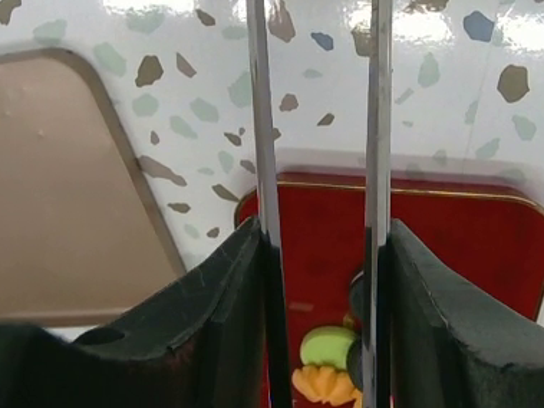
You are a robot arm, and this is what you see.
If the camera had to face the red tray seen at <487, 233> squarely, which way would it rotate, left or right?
Right.
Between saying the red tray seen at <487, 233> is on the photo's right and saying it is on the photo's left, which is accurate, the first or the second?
The first.
